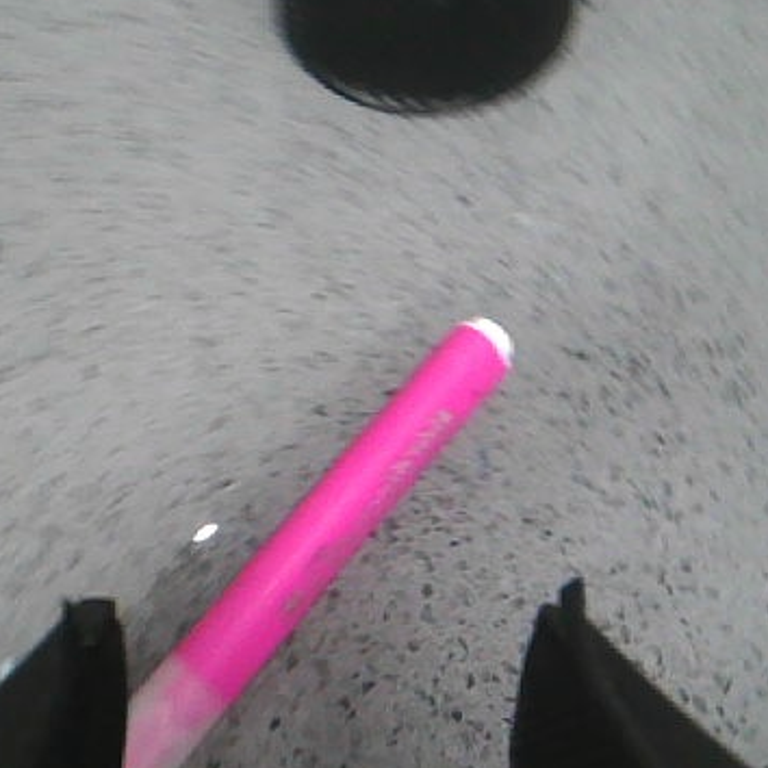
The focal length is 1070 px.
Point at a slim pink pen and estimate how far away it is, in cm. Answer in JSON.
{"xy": [194, 686], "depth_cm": 20.3}
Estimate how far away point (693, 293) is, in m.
0.253
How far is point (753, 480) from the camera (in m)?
0.233
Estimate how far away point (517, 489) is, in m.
0.233
